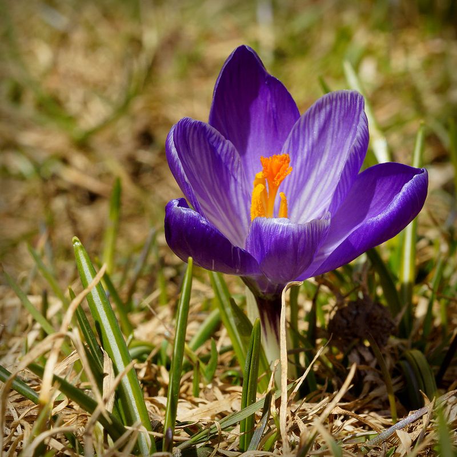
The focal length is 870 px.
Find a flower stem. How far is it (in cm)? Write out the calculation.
Location: (270, 328)
Edge pixels: (268, 298), (278, 385)
Apparent size = √((278 − 268)² + (385 − 298)²) = 88 px
True size ≈ 2.1 cm
Depth = focal length × true size / apparent size = 870 × 2.1 / 88 = 20.8 cm
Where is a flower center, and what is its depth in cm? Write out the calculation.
Location: (273, 182)
Edge pixels: (262, 216), (278, 154)
Apparent size = √((278 − 262)² + (216 − 154)²) = 64 px
True size ≈ 1.5 cm
Depth = focal length × true size / apparent size = 870 × 1.5 / 64 = 20.4 cm
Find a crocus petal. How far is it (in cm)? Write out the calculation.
Location: (251, 108)
Edge pixels: (237, 48), (251, 184)
Apparent size = √((251 − 237)² + (184 − 48)²) = 137 px
True size ≈ 3.3 cm
Depth = focal length × true size / apparent size = 870 × 3.3 / 137 = 21.0 cm
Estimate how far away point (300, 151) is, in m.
0.212
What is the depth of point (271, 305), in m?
0.204
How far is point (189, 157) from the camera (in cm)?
19.9
